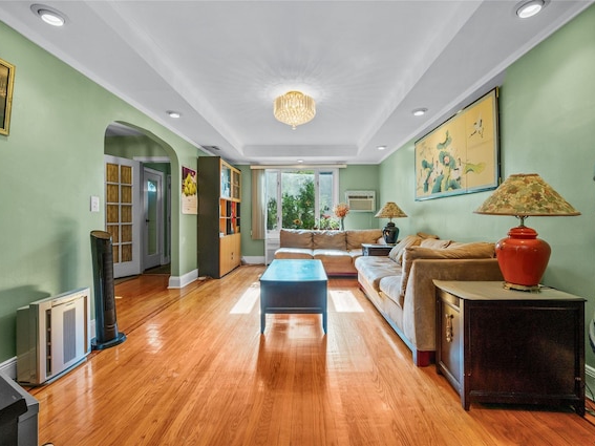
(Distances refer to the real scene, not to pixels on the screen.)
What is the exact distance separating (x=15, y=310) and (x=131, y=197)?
3573 mm

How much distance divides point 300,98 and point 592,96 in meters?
2.38

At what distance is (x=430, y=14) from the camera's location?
6.68 ft

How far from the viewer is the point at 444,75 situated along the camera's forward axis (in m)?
2.57

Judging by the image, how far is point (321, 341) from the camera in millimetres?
2549

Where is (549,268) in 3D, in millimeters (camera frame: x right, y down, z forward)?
(1794, 323, 2018)

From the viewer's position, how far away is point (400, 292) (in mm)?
2396

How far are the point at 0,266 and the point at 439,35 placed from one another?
3.54m

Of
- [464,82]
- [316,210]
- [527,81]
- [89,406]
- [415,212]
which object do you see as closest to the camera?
[89,406]

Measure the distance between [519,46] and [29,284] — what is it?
13.3 ft

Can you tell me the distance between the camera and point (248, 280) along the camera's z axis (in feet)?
16.6

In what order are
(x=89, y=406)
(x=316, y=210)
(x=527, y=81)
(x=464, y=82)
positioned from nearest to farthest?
(x=89, y=406), (x=527, y=81), (x=464, y=82), (x=316, y=210)

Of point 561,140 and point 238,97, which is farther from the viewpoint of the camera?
point 238,97

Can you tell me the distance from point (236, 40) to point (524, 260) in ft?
8.67

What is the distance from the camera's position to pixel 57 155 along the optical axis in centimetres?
227

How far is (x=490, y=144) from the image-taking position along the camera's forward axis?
262 cm

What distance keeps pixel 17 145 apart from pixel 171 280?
293 cm

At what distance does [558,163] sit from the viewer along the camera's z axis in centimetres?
194

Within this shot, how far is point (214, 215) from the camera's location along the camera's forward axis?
520 centimetres

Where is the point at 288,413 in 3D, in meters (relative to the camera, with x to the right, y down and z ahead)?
(-0.05, 1.07, 1.59)

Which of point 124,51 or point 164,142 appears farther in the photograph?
point 164,142

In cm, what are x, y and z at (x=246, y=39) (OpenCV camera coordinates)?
(-43, -152, 235)

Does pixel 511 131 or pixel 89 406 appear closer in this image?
pixel 89 406
